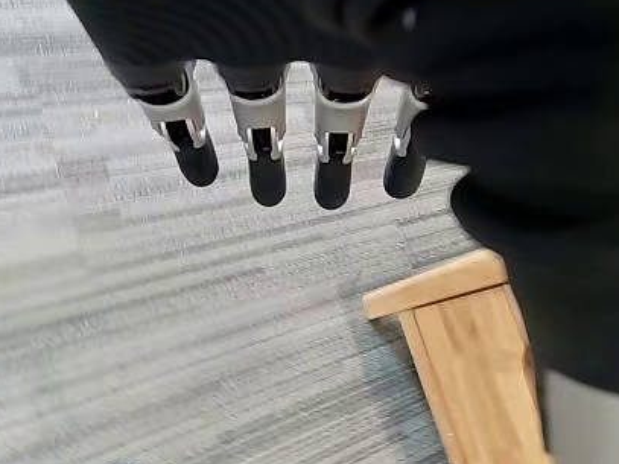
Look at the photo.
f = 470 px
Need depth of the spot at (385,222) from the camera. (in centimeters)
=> approximately 72.7 centimeters
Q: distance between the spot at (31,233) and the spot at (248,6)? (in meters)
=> approximately 0.568 meters
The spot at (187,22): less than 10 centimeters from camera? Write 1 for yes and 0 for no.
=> 1
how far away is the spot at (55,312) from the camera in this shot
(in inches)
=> approximately 20.9 inches
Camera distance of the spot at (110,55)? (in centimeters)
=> approximately 8.9 centimeters
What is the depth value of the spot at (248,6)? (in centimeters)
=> approximately 7.1 centimeters
